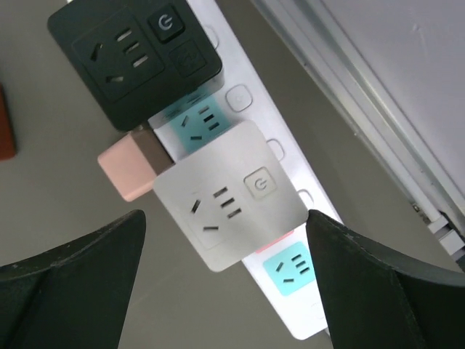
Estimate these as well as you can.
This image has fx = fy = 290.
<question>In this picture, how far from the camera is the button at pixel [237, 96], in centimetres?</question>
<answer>18.7</answer>
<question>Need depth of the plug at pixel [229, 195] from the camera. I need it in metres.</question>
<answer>0.139</answer>
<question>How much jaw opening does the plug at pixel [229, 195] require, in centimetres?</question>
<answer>5.8</answer>
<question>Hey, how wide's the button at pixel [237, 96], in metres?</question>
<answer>0.015</answer>
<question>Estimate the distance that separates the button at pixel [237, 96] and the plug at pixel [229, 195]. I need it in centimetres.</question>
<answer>7.9</answer>
